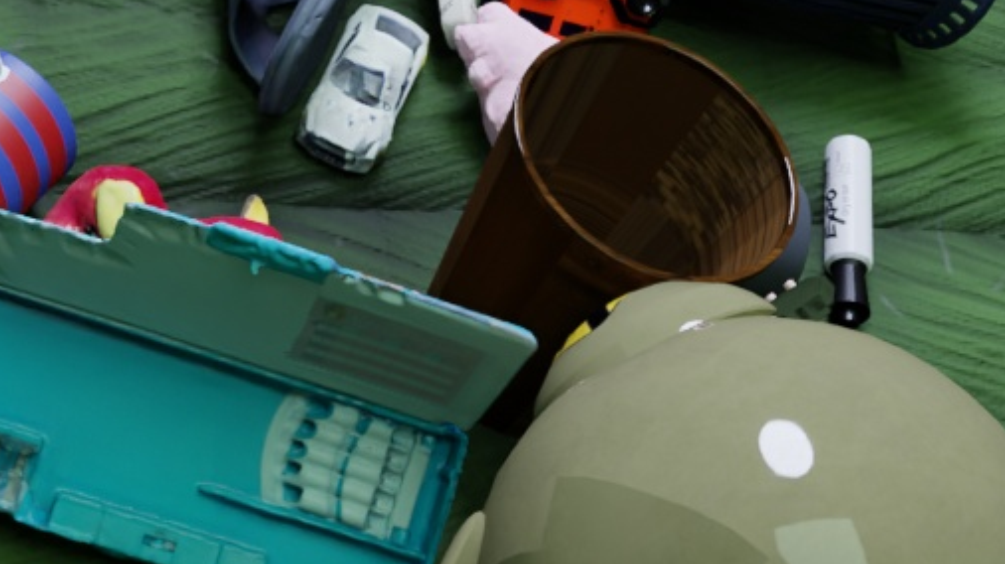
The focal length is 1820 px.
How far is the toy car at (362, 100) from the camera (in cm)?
95.3
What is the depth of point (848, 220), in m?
0.99
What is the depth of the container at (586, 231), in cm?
83.6
